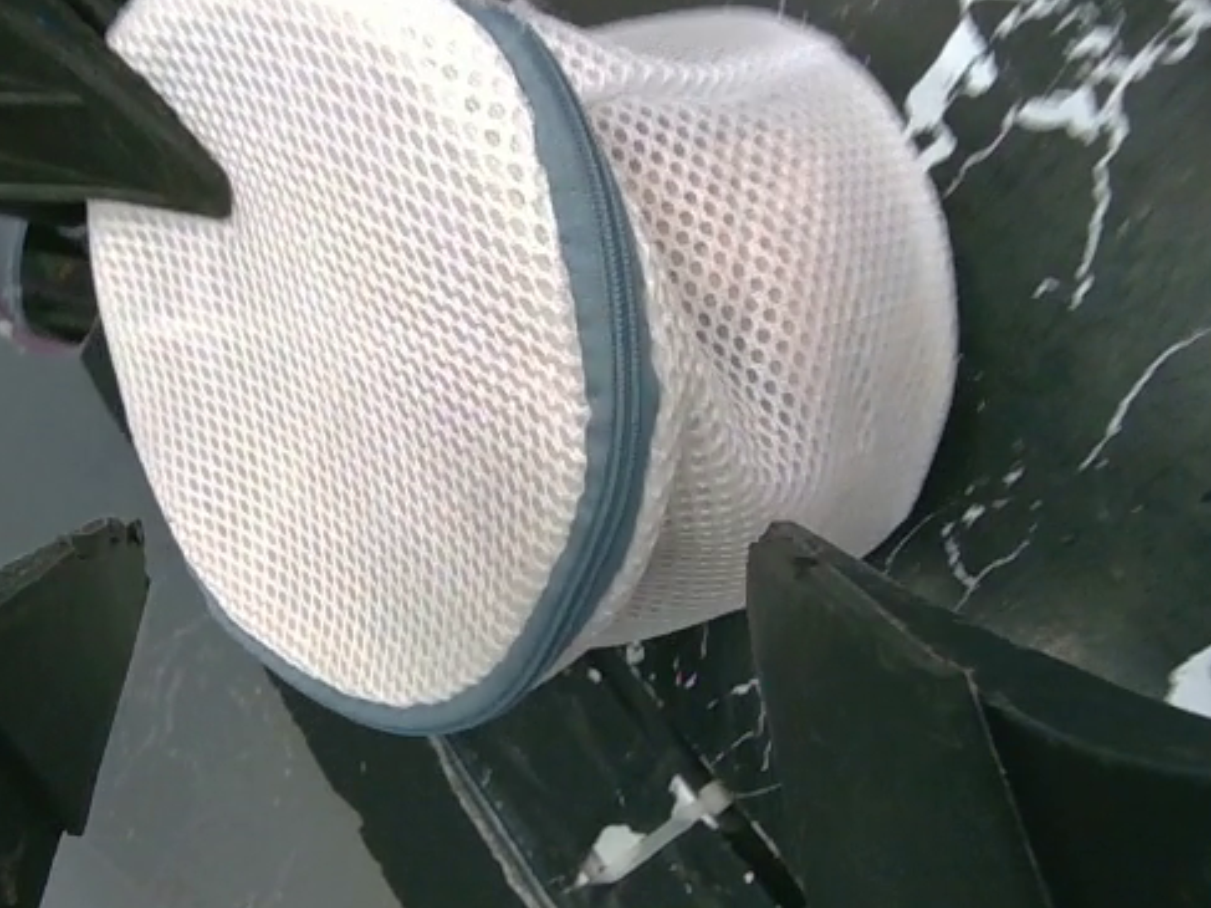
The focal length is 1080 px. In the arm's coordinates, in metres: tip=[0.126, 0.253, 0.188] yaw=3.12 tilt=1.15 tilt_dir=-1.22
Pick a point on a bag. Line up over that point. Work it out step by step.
Bag: pixel (433, 354)
Going straight down, the gripper lands at: (578, 544)
Error right in the image ≈ -0.028 m
Error up in the image ≈ 0.034 m
Image right, in the arm's axes = (cos(yaw), sin(yaw)) = (cos(3.12), sin(3.12)) = (-1.000, 0.022)
Image up, in the arm's axes = (-sin(yaw), cos(yaw)) = (-0.022, -1.000)
Move = error right × image right + error up × image up = -0.028 × (-1.000, 0.022) + 0.034 × (-0.022, -1.000) = (0.027, -0.035) m
Goal = tip + move = (0.126, 0.253) + (0.027, -0.035) = (0.153, 0.218) m
Length of the move = √(0.027² + (-0.035)²) = 0.044 m
Lined up before moving (within 0.02 m)? 0.044 ≥ 0.02, so no
